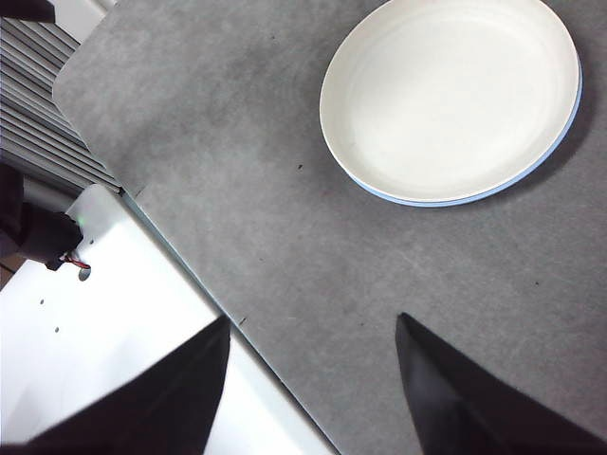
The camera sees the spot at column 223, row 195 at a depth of forty-five centimetres.
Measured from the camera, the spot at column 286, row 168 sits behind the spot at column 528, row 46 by eight centimetres.
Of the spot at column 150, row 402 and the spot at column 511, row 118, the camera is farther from the spot at column 511, row 118.
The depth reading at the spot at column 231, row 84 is fifty centimetres.
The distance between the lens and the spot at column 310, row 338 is thirty-six centimetres.
